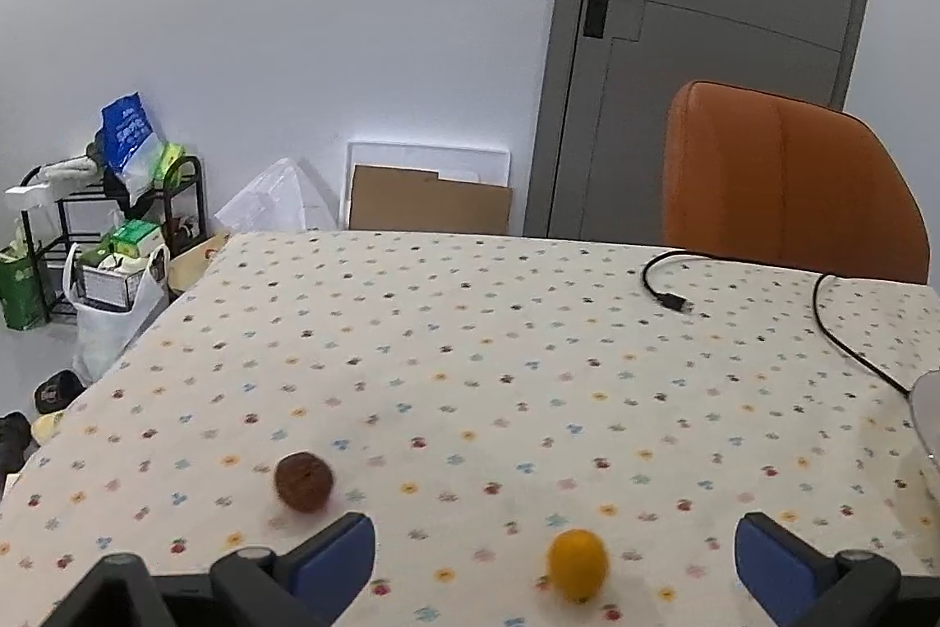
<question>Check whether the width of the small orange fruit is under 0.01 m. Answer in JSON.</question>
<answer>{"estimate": false}</answer>
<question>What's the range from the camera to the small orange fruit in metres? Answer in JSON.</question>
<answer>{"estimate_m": 0.223}</answer>
